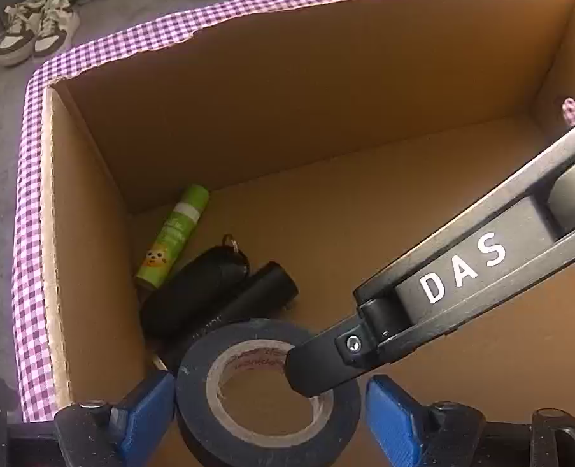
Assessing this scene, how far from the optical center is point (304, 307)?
0.23m

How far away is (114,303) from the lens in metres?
0.19

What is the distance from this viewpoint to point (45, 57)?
105.9 centimetres

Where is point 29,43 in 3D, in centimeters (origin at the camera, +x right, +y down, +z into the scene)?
(-67.1, -51.7, 106.2)

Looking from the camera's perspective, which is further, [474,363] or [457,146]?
[457,146]

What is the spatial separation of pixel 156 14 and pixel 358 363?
4.169 feet

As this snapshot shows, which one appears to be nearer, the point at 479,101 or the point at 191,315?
the point at 191,315

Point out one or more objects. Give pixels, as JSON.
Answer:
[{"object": "purple checked cloth", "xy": [28, 233]}]

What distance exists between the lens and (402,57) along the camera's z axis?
0.24 meters

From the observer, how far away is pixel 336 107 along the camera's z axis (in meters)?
0.25

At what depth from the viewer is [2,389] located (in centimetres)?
64.7

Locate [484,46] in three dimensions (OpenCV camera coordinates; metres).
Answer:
(0.113, -0.108, 0.244)

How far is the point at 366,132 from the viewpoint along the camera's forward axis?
0.28 meters

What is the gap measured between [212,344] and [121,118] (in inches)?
4.85

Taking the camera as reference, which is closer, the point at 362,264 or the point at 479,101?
the point at 362,264

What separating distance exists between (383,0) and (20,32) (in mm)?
1239

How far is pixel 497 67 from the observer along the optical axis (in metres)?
0.26

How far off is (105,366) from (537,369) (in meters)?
0.20
